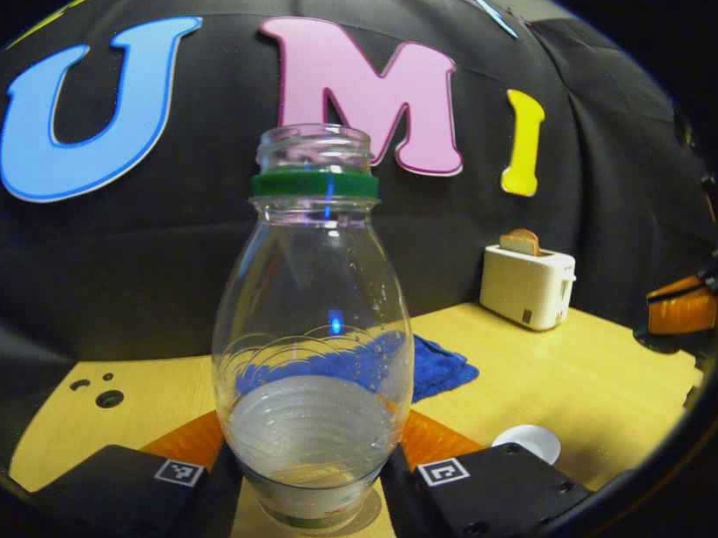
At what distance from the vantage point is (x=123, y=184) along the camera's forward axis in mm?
226

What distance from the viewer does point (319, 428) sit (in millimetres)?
67

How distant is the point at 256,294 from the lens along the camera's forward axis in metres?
0.068

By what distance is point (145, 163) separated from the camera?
0.231m

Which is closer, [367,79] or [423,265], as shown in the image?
[367,79]

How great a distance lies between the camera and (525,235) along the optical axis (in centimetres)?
49.2

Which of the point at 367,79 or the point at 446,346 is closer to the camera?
the point at 367,79

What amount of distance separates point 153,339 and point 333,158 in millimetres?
408

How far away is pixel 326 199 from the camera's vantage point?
0.069 m

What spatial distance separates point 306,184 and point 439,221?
43.6 centimetres

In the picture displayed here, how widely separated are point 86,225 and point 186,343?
0.243m

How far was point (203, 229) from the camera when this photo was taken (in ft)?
0.980

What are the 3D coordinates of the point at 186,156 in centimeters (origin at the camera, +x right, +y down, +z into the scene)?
(-19.4, -15.4, 25.4)

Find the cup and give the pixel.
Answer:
[528, 441]

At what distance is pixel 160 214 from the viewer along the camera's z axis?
26.6 cm

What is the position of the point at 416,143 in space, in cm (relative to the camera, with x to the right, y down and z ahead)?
(9.7, -21.6, 38.3)

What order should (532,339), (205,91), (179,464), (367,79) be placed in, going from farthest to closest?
(532,339) > (367,79) > (205,91) > (179,464)

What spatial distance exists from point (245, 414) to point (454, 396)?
0.952 feet

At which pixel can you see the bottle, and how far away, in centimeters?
(312, 330), 6.8 centimeters
